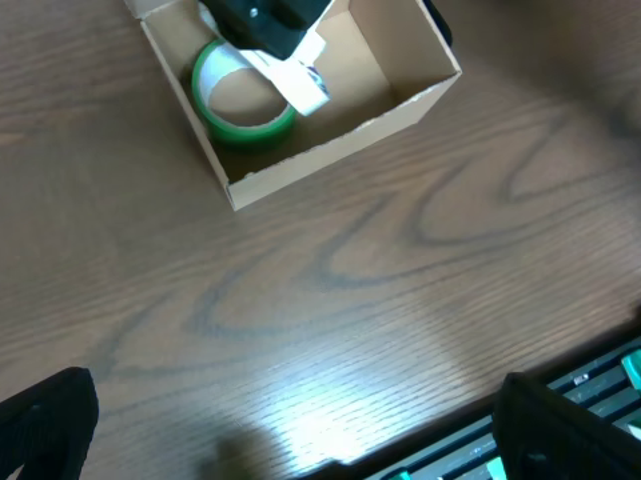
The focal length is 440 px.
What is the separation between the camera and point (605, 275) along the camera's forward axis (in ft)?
1.391

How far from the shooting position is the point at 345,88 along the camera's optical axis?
16.24 inches

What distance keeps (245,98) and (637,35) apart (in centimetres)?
40.5

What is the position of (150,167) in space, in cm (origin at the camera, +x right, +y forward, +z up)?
(-15.4, 38.0, 6.5)

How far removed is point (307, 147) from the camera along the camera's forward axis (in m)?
0.401

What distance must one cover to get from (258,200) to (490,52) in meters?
0.273

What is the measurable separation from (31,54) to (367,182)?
1.086 ft

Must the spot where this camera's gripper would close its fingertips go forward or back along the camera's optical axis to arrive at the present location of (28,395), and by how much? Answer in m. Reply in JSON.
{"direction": "back", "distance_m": 0.021}

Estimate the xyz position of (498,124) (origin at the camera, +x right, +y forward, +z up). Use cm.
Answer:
(17.1, 42.8, 11.1)

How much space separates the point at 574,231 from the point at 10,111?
1.753 feet

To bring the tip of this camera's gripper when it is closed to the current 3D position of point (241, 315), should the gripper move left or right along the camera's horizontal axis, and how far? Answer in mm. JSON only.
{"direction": "left", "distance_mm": 63}

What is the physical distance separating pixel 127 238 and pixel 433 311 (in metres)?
0.280

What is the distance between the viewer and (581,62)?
0.448 metres

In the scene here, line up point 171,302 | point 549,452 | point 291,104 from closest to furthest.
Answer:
point 549,452, point 291,104, point 171,302

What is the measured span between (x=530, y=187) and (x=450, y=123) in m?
0.098

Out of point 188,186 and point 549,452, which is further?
point 188,186

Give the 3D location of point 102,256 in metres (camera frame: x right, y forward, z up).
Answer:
(-0.191, 0.366, -0.015)

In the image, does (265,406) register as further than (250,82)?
No

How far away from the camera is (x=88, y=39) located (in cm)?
38.6

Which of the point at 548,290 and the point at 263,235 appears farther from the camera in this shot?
the point at 548,290

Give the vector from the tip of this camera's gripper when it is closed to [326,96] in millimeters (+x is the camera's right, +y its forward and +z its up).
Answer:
(11, 252, 148)

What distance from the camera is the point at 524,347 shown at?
0.405 m

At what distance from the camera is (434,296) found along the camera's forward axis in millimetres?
400

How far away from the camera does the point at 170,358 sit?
0.364 metres

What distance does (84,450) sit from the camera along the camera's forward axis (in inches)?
3.58

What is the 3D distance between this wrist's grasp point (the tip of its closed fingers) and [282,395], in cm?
29.7

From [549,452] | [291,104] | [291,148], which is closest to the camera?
[549,452]
